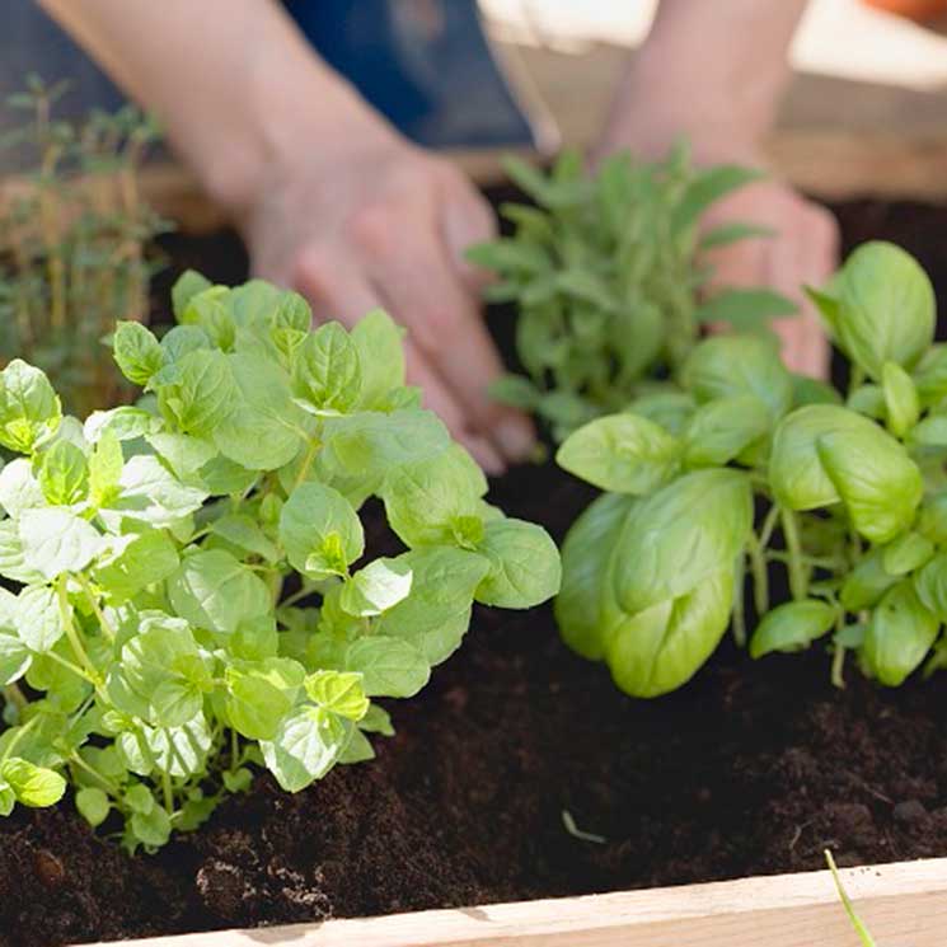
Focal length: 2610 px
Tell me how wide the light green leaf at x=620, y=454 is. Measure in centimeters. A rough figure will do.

The light green leaf at x=620, y=454 measures 3 centimeters across.

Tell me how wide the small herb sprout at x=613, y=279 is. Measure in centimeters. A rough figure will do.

The small herb sprout at x=613, y=279 measures 11 centimeters across.

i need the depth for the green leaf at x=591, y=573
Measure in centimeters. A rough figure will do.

Along the camera's viewing axis, the green leaf at x=591, y=573 is 96 centimeters out.

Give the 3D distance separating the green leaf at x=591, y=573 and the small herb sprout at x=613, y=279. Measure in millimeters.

Straight-line distance, the green leaf at x=591, y=573 to the small herb sprout at x=613, y=279: 225 millimeters.

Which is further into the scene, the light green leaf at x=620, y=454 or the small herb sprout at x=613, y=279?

From the camera's viewpoint, the farther of the light green leaf at x=620, y=454 and the small herb sprout at x=613, y=279 is the small herb sprout.

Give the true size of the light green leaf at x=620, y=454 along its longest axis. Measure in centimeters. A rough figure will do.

At full length, the light green leaf at x=620, y=454 measures close to 4 centimeters.

